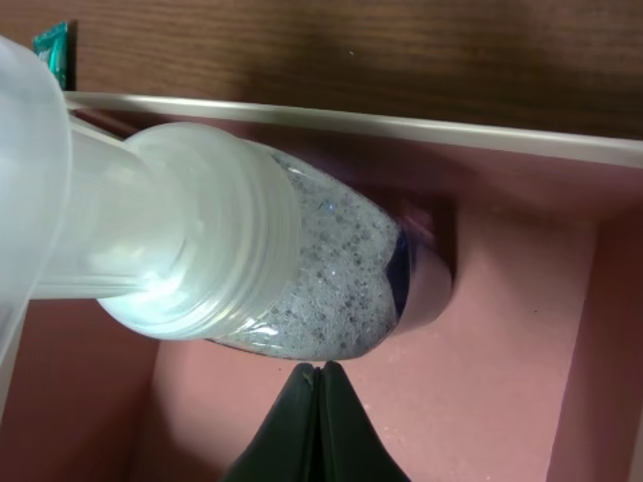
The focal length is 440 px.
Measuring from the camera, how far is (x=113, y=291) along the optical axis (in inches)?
2.99

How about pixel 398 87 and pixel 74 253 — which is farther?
pixel 398 87

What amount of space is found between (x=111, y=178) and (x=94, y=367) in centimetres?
16.0

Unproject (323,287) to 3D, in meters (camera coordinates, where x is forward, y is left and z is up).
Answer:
(0.098, 0.000, -0.010)

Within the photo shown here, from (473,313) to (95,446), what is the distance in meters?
0.184

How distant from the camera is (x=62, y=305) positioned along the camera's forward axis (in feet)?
0.566

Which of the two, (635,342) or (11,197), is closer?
(11,197)

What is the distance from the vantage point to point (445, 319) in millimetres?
179

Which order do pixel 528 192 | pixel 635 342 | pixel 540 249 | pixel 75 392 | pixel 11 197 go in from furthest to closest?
pixel 75 392 → pixel 540 249 → pixel 528 192 → pixel 635 342 → pixel 11 197

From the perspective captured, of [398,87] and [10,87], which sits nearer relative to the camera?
[10,87]

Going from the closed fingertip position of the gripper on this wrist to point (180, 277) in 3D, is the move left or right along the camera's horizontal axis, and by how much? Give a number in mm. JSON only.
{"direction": "left", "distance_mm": 24}

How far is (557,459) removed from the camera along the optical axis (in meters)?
0.154

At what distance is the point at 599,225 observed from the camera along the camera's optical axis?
158 millimetres

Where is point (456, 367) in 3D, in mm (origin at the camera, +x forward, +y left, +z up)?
(175, -54, -51)

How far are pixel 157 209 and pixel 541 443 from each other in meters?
0.161

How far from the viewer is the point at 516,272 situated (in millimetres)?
170

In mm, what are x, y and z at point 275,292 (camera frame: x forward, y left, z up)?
(93, 10, -11)

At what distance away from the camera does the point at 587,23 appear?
6.71 inches

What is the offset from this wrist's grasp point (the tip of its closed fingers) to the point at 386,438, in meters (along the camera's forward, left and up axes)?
(0.087, -0.029, -0.048)

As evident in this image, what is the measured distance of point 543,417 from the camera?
0.529 ft

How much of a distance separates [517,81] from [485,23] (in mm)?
30

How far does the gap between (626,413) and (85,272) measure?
0.359 feet

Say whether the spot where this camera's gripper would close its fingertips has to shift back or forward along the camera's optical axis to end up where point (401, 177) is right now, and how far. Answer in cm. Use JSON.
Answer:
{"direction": "forward", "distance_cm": 6.0}

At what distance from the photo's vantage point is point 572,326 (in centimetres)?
16.1

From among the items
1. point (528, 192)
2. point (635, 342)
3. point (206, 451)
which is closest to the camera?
point (635, 342)

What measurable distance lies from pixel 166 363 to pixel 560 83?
0.225 metres

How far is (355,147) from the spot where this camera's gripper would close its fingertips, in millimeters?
68
